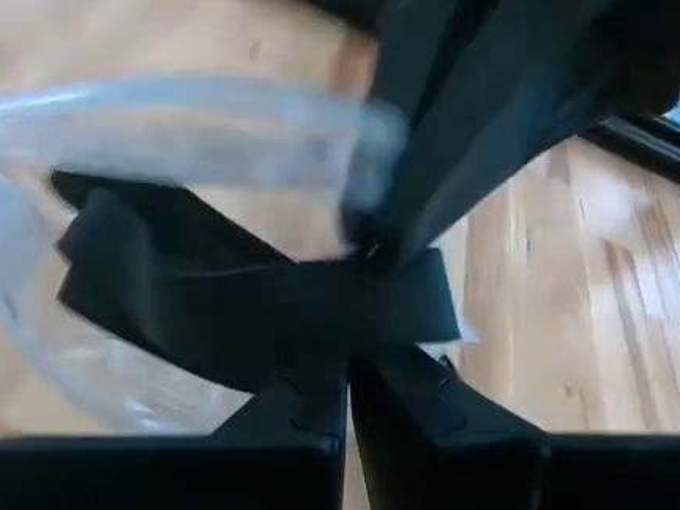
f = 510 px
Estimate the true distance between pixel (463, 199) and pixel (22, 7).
0.347 m
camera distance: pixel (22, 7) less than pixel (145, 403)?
No
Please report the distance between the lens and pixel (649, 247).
0.397 m
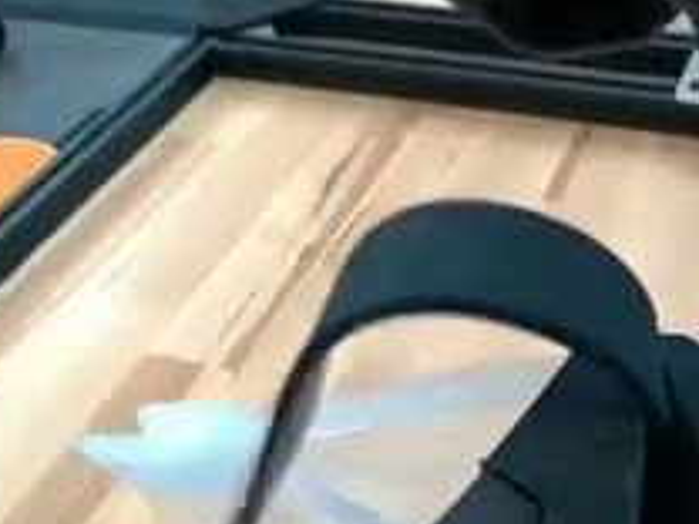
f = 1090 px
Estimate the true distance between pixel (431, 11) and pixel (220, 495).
0.345 m
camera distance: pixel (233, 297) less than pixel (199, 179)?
Yes
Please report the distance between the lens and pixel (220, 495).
0.423 m
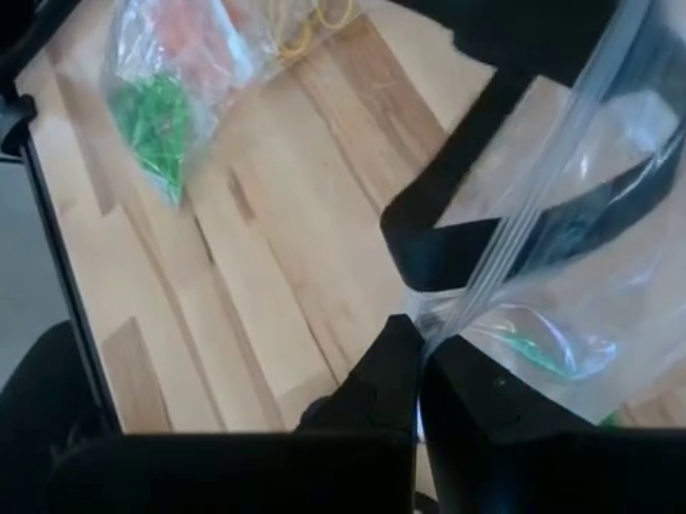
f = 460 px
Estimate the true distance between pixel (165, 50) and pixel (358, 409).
0.374 m
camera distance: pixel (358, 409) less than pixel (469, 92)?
Yes
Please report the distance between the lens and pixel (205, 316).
0.334 m
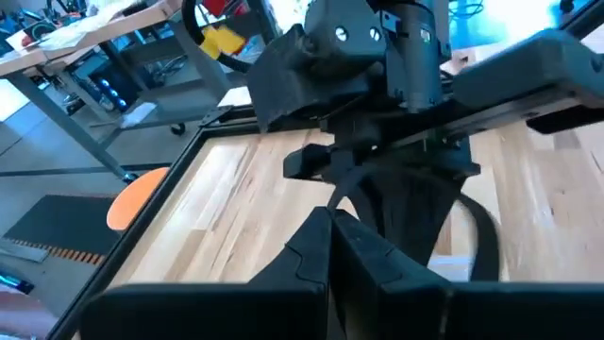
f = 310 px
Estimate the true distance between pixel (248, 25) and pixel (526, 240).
1.691 m
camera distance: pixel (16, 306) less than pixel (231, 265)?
No
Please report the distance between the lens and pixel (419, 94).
0.146 m
